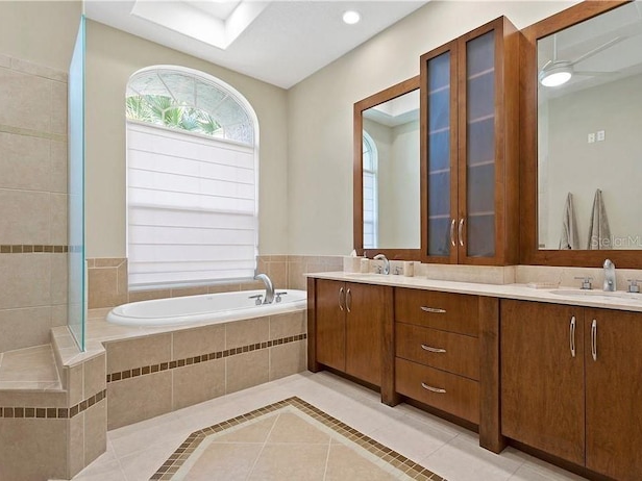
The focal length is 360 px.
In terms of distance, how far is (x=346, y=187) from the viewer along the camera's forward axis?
3400 millimetres

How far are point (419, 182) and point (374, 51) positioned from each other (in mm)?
1326

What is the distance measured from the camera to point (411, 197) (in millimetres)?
2816

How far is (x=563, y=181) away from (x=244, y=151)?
3000 mm

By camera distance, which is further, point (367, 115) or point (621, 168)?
point (367, 115)

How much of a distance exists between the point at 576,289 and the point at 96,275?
3388 millimetres

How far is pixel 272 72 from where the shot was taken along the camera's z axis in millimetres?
3777

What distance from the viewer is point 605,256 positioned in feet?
6.05

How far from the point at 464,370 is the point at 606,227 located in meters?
1.06

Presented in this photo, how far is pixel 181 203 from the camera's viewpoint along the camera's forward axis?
11.3ft

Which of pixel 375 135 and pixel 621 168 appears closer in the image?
pixel 621 168

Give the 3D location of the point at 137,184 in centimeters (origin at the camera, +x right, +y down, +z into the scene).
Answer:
(-166, -50, 320)

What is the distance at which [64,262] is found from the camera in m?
2.51

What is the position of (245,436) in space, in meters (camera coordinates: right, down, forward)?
(-0.40, 1.04, 1.88)

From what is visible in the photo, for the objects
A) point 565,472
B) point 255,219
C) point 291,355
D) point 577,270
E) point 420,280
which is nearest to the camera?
point 565,472

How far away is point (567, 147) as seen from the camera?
6.57 ft

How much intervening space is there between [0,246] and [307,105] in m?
2.94

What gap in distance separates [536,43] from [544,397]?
6.43 ft

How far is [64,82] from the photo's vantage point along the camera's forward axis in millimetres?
2557

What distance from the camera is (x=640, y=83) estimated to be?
1771mm

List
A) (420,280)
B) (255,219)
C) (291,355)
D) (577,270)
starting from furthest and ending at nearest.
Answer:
1. (255,219)
2. (291,355)
3. (420,280)
4. (577,270)

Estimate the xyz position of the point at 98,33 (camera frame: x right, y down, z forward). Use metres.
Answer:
(-1.85, -1.72, 2.96)

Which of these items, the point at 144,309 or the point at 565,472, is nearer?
the point at 565,472
